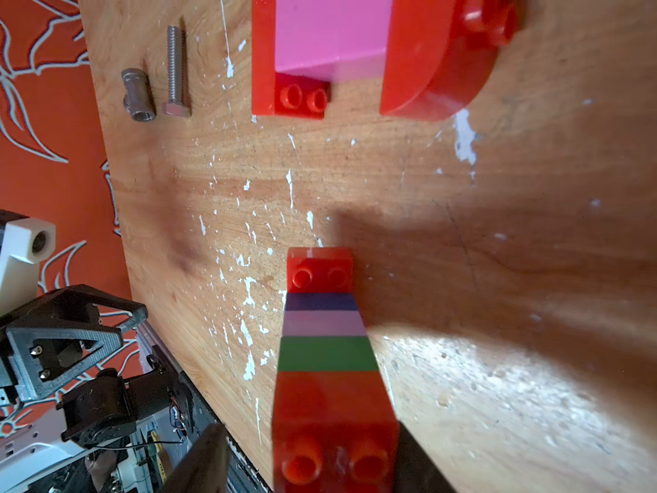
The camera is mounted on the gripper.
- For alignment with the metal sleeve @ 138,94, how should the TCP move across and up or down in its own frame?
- 19 cm to the left; 10 cm up
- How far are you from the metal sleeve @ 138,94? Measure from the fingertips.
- 38 cm
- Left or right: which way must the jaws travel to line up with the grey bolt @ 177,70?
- left
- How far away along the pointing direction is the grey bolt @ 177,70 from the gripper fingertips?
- 24 cm
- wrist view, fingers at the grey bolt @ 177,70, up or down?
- up
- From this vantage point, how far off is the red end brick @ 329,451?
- 8 cm
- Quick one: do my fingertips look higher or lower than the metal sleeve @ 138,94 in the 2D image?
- lower
